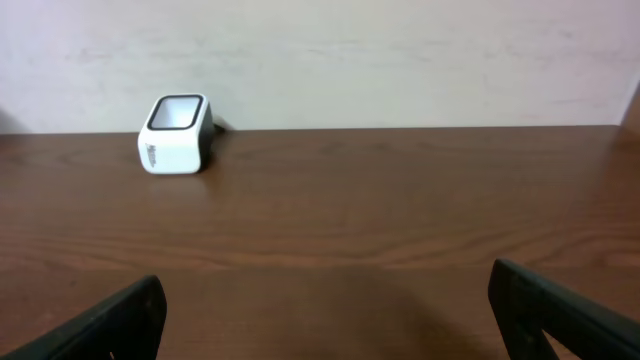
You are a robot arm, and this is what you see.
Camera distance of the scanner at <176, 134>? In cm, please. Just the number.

45.1

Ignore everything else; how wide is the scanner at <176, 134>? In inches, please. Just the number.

4.2

